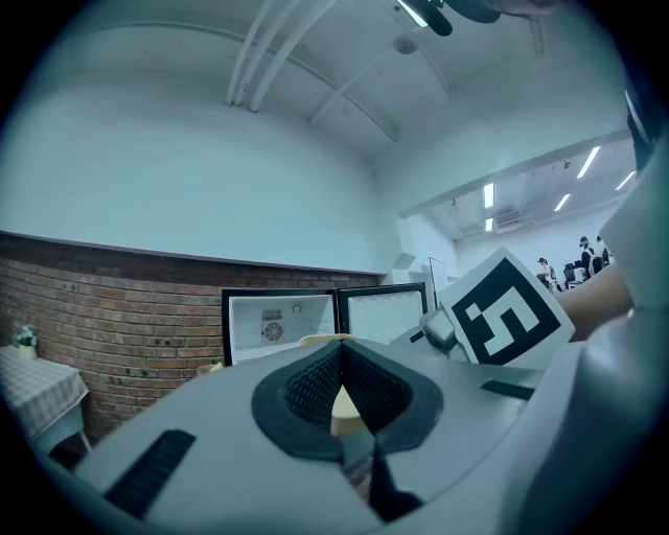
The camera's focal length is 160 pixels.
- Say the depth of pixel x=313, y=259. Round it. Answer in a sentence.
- The z-distance from the camera to pixel x=313, y=259 is 117 cm.
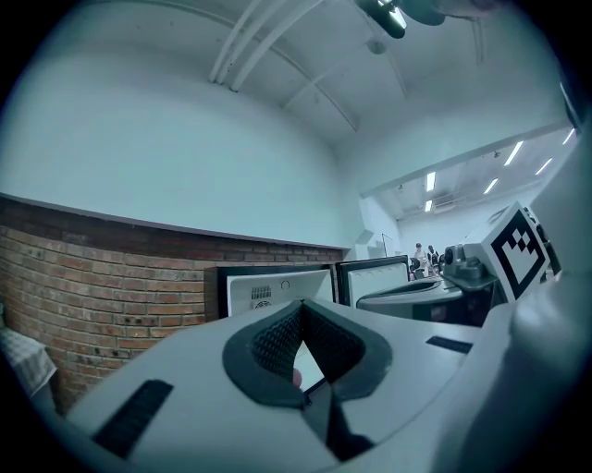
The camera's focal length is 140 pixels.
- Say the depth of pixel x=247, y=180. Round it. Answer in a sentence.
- The z-distance from the camera to pixel x=247, y=180 is 89 cm.
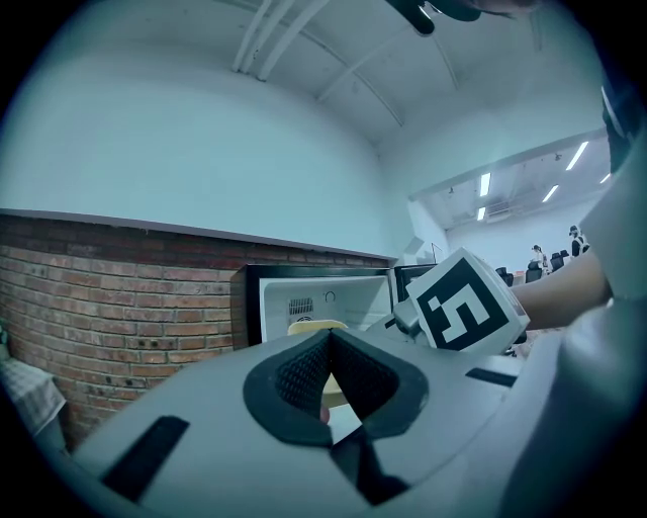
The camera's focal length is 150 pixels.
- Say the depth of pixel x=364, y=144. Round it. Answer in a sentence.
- The z-distance from the camera to pixel x=364, y=144 is 172 cm.
